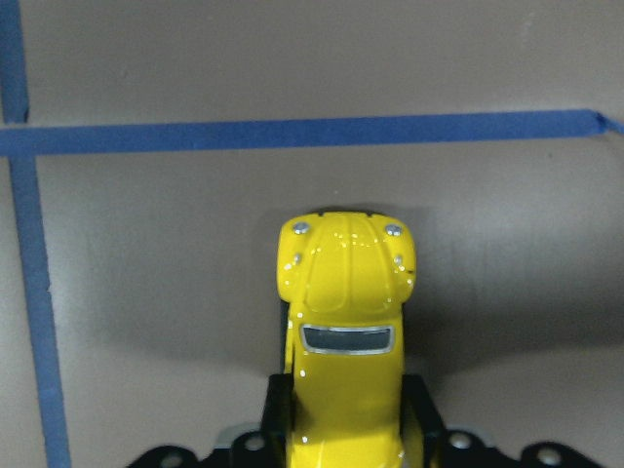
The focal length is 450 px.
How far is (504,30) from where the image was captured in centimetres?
16.4

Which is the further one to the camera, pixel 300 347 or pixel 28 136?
pixel 28 136

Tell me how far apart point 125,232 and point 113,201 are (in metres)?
0.013

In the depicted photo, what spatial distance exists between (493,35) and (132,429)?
0.685 feet

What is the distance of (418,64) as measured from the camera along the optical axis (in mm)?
165

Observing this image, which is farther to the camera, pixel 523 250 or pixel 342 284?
pixel 523 250

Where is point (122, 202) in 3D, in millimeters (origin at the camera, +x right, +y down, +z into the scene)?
(-74, -12, 172)

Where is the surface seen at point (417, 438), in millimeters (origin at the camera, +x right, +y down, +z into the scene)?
(29, 58, 128)

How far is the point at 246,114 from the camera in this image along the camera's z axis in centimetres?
16.8

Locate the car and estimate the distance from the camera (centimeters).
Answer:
(346, 313), 14.4 centimeters

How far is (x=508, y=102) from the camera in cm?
16.7

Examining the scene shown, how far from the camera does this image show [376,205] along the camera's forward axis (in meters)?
0.173

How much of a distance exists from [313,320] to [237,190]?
0.196ft

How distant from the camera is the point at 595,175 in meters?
0.171

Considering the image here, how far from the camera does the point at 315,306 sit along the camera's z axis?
0.474 ft

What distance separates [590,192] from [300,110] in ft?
0.376

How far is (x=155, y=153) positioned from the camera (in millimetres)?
170
